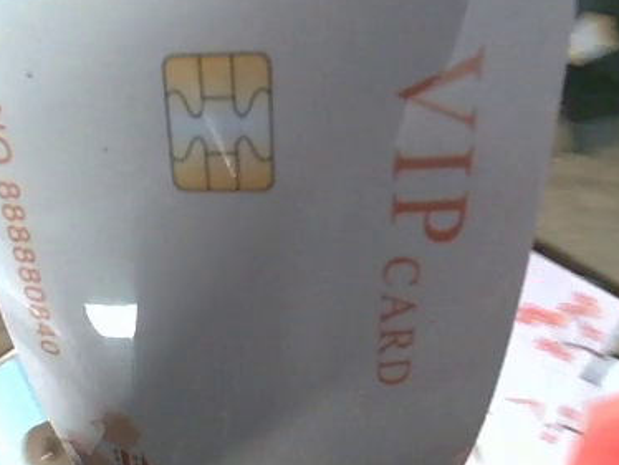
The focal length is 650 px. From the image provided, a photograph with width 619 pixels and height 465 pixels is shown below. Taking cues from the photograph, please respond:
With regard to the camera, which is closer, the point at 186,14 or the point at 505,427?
the point at 186,14

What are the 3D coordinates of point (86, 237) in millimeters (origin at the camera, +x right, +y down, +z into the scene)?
(-21, 0, 60)

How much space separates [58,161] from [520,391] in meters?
0.158

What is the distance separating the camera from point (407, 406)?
70mm

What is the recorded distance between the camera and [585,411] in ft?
0.578

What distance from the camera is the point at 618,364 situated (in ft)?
0.563

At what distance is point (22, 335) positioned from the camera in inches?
2.70

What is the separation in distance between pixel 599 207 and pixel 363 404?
0.125 metres

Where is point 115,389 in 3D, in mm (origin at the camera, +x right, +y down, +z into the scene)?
(-21, 17, 68)

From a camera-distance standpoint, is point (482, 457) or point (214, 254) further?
point (482, 457)

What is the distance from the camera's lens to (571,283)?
174 mm

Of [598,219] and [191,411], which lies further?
[598,219]

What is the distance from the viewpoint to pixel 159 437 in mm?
71

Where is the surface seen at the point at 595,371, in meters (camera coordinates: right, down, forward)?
(0.075, 0.037, 0.174)

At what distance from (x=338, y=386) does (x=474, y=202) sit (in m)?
0.023

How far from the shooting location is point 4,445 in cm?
31.1

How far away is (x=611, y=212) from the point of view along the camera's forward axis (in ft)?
0.558

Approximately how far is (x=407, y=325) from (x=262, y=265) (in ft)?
0.052

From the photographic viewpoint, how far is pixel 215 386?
6.7cm
